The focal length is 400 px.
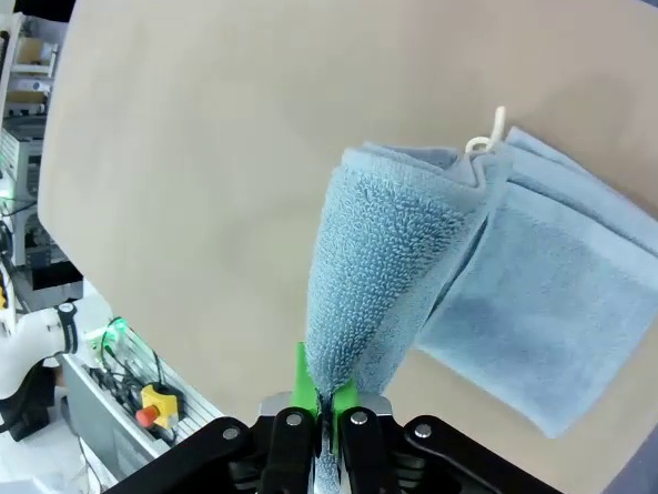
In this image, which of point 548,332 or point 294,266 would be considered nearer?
point 548,332

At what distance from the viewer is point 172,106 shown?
1.631 ft

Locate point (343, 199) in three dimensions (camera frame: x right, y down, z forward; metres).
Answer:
(0.005, -0.015, 0.127)

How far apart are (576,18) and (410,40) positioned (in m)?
0.149

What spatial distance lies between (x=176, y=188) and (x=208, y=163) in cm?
7.1

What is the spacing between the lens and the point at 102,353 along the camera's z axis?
2.810 feet

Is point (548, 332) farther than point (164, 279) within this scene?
No

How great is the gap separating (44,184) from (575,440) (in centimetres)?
109.6

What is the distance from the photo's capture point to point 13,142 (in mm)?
1383

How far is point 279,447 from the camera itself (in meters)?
0.098

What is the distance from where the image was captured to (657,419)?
236 mm

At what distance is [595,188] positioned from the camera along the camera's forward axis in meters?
0.251

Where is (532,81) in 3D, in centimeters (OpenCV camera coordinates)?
(16.1, -13.1, 27.2)

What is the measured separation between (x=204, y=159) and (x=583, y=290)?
42.6 centimetres

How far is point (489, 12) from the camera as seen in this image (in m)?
0.279

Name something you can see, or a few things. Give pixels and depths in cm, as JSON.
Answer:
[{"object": "towel", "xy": [494, 266], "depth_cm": 29.2}]

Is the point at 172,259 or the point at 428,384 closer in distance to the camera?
the point at 428,384

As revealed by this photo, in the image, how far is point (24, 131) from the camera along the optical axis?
1530 millimetres
